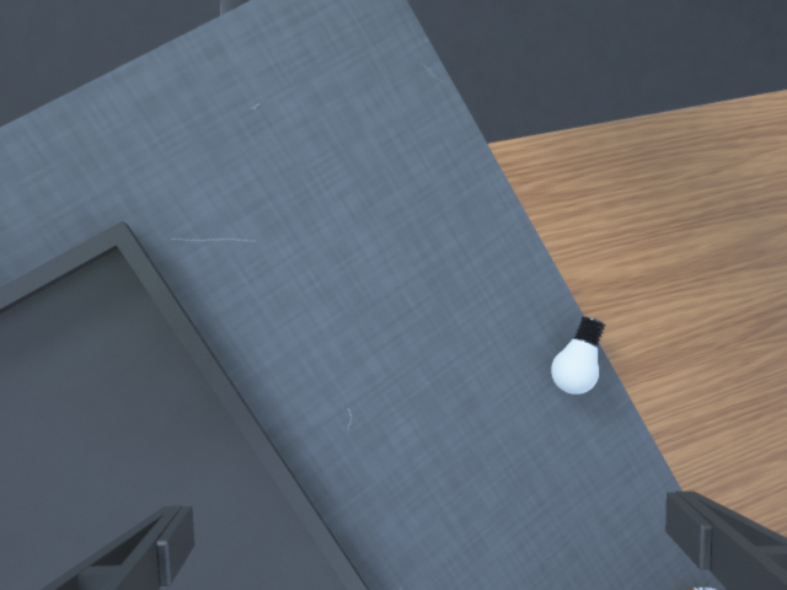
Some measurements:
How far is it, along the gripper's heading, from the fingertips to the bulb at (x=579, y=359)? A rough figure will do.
About 14 cm.
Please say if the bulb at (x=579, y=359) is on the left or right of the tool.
Right.
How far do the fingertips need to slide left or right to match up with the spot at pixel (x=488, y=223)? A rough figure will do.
4 cm to the right.
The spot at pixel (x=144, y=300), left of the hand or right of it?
Left.
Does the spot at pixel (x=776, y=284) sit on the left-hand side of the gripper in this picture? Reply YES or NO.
NO.
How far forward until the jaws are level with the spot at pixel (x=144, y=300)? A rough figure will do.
About 11 cm.
